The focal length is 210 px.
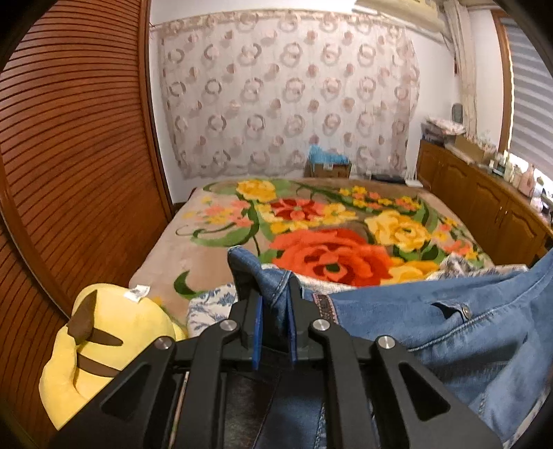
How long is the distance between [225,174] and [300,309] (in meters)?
1.88

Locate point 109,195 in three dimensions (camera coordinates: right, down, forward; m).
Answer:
(-0.529, -0.109, 0.524)

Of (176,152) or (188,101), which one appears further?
(176,152)

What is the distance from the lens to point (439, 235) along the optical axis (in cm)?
74.7

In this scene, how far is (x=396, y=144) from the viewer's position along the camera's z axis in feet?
5.26

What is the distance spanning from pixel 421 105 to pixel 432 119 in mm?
193

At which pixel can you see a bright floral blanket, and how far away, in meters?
(328,249), 0.714 meters

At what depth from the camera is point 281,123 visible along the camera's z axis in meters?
1.59

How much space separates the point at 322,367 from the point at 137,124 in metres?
0.92

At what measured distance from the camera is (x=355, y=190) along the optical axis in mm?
1096

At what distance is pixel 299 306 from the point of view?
3.59 inches

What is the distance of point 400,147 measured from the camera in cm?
161.2

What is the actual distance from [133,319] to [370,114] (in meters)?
1.98

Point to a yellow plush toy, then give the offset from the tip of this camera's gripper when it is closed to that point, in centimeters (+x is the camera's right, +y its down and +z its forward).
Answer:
(114, 338), offset (-25.9, 14.3, 10.6)

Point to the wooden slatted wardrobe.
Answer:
[69,155]

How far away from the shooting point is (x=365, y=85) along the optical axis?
1358 mm

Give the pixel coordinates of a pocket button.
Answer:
(465, 311)

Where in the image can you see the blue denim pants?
(432, 332)

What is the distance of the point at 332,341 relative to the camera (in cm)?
6.7

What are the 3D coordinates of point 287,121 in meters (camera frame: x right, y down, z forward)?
(0.102, -0.886, 1.583)

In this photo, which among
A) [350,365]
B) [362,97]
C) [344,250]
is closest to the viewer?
[350,365]

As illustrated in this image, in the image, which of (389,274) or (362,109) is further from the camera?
(362,109)
